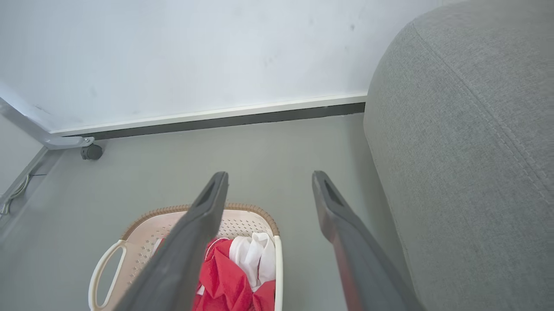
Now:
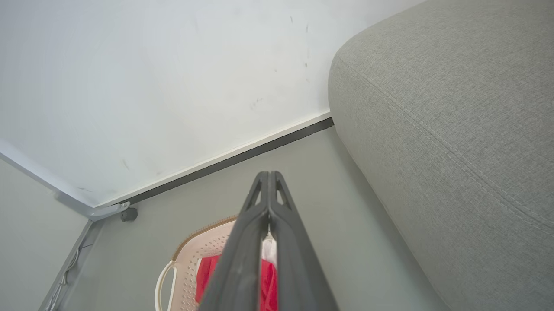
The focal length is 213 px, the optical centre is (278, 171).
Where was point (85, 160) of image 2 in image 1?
[42, 74]
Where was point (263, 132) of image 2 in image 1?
[272, 99]
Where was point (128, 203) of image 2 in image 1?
[92, 138]
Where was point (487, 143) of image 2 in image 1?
out of view
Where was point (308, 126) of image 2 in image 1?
[327, 106]
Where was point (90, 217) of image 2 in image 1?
[45, 144]
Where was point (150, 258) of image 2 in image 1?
[106, 212]
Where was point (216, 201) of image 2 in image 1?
[196, 165]
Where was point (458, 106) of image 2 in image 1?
out of view
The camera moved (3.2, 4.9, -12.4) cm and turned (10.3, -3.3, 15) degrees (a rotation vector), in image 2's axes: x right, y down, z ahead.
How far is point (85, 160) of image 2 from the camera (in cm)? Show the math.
Match in image 1: (42, 74)
Lens distortion: too large to triangulate
Estimated depth ≈ 76.9 cm
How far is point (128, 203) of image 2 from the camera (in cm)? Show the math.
Match in image 1: (92, 138)
Lens distortion: too large to triangulate
Estimated depth ≈ 87.5 cm
